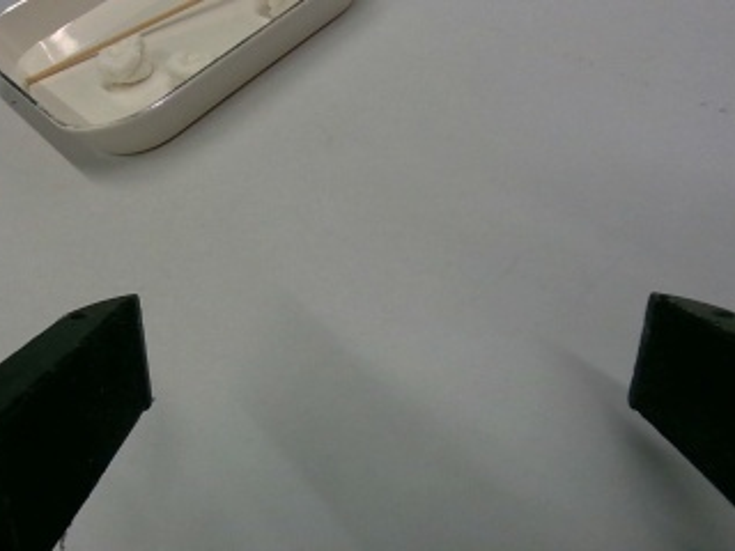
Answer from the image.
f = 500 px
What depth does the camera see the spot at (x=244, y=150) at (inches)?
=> 6.9 in
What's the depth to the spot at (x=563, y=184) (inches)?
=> 5.6 in
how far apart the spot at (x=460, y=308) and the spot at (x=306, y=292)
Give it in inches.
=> 1.6 in
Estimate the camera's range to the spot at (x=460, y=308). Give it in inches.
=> 4.9 in
